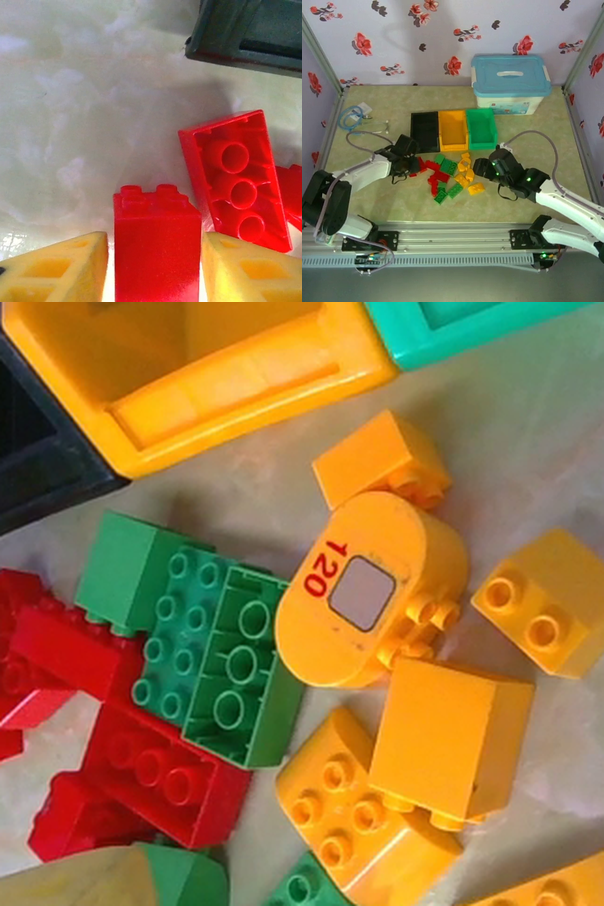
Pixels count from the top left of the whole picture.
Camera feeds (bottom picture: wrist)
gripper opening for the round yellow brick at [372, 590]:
4.8 cm.
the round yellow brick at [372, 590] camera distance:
21.7 cm.
